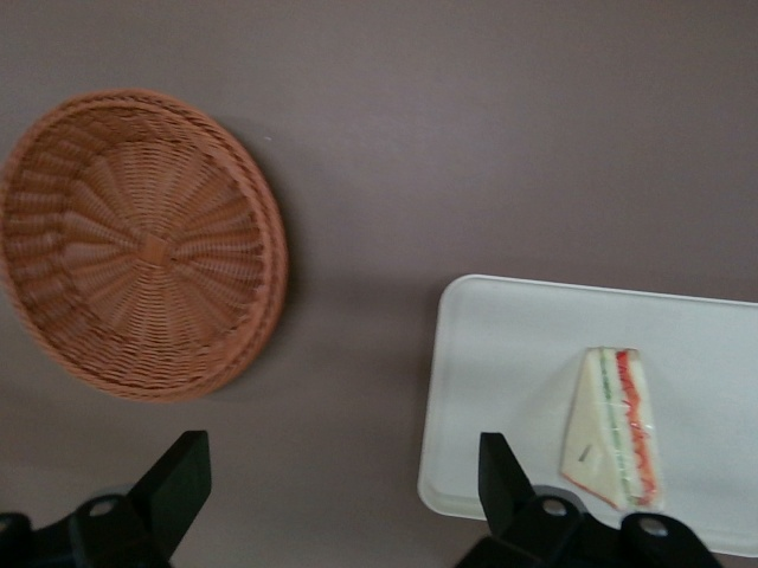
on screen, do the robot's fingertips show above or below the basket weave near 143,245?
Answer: In the photo, the robot's fingertips are below the basket weave near 143,245.
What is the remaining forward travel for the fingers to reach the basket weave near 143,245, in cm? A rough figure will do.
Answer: 32 centimetres more.
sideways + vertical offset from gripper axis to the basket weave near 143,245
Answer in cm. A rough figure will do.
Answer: The gripper should go 23 centimetres left and 5 centimetres up.
